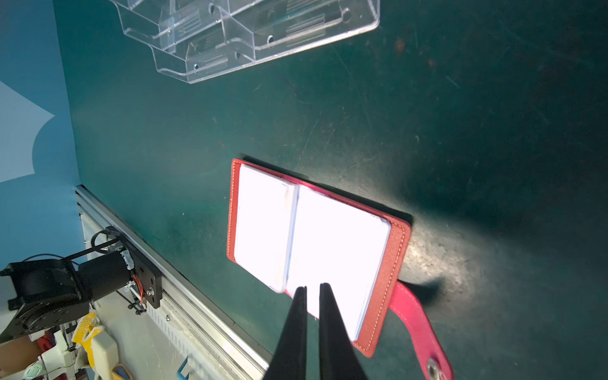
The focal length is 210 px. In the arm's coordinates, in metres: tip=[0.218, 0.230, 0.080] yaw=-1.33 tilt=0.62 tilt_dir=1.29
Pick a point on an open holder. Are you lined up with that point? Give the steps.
Open holder: at (391, 263)
Going straight down, the gripper lands at: (353, 245)
Offset right in the image: about 0.025 m
Offset up in the image: about -0.006 m
Image right, in the arm's axes = (cos(yaw), sin(yaw)) = (cos(-1.33), sin(-1.33)) = (0.238, -0.971)
Image up, in the arm's axes = (-sin(yaw), cos(yaw)) = (0.971, 0.238)
Move = offset right * image right + offset up * image up = 0.025 * (0.238, -0.971) + (-0.006) * (0.971, 0.238) = (0.000, -0.026) m
Goal = tip + move = (0.218, 0.230) + (0.000, -0.026) = (0.218, 0.204) m
Length of the move = sqrt(0.000^2 + (-0.026)^2) = 0.026 m
Lined up (within 0.02 m)? 0.026 >= 0.02, so no
